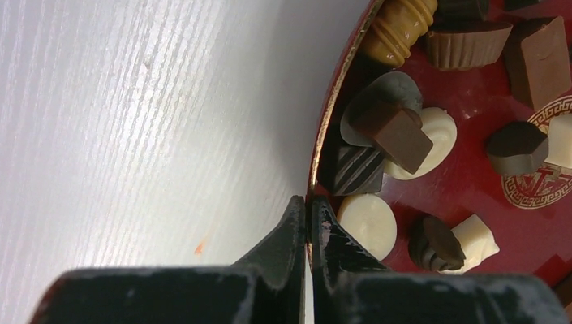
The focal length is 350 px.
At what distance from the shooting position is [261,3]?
0.149 metres

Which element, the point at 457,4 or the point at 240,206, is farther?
the point at 240,206

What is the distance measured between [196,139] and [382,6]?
0.336 feet

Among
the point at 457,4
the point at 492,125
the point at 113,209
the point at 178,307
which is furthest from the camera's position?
the point at 113,209

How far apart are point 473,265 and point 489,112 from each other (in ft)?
0.274

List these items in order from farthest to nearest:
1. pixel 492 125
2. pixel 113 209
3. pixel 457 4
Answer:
pixel 113 209, pixel 492 125, pixel 457 4

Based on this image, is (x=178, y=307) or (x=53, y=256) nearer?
(x=178, y=307)

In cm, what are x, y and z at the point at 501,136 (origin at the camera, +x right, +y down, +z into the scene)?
(10.5, -1.2, 16.2)

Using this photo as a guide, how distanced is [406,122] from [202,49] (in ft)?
0.302

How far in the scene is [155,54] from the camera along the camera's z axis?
15.4 centimetres

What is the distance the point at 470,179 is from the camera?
17.4cm

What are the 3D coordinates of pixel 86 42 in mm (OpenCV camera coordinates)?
(-82, -49, 149)

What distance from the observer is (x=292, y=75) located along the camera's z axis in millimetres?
164

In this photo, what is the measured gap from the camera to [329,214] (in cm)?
11.6

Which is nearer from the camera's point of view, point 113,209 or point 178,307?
point 178,307

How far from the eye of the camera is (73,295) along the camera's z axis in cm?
3.4

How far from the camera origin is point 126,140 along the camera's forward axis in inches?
6.68

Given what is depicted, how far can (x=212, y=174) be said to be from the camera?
18.2 centimetres

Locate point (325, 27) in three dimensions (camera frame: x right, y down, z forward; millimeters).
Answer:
(18, -61, 156)

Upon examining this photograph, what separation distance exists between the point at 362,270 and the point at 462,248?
0.132m

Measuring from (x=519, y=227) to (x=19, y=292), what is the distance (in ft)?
0.930

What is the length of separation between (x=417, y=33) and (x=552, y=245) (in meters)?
0.179

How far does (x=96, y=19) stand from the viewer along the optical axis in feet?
0.478
